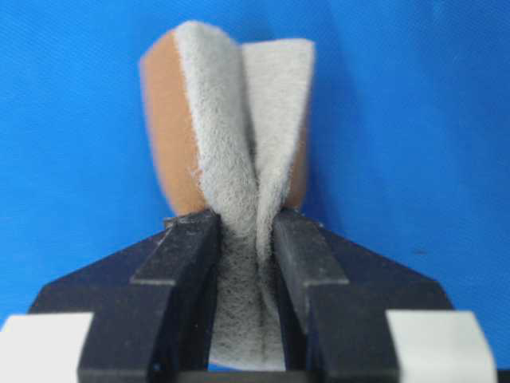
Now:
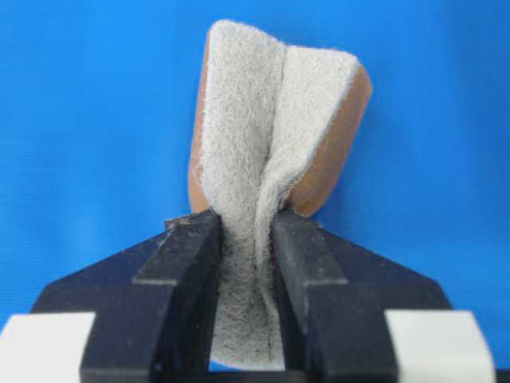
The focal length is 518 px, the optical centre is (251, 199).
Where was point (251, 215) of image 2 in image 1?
moved
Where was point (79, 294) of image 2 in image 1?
on the gripper
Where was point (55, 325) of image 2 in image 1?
on the gripper
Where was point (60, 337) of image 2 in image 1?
on the gripper
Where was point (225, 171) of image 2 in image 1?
moved
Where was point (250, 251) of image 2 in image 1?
moved
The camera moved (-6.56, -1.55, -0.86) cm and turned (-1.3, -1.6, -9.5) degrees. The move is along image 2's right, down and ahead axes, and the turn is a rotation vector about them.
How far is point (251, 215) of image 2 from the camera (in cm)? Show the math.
In image 1: it moved, so can't triangulate
Depth by eye ≈ 14.3 cm
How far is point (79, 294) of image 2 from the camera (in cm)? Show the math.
In image 1: it moves with the camera, so can't triangulate
Depth by eye ≈ 7.8 cm
